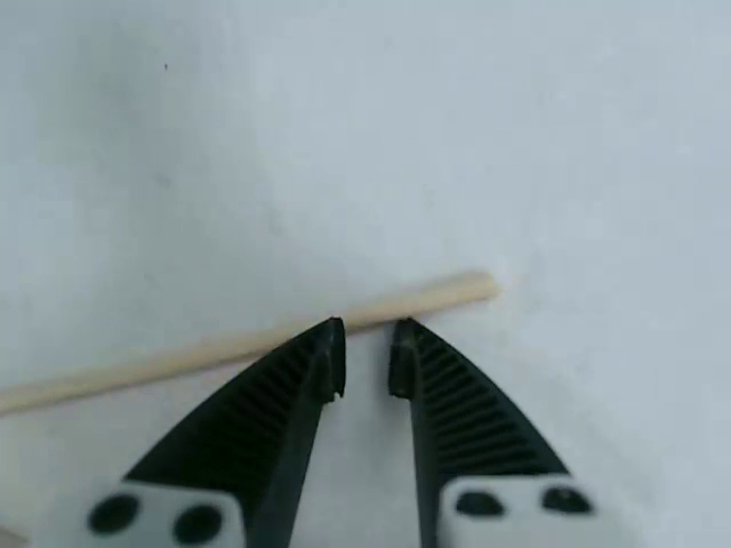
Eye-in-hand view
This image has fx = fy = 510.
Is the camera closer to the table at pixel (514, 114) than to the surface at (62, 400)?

yes

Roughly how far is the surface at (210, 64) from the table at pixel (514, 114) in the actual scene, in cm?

9.1 cm

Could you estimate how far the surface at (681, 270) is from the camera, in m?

0.131 m

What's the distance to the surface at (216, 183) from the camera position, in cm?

15.6 cm

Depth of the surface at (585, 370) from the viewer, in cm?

13.6 cm

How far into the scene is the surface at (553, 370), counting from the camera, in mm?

138 mm

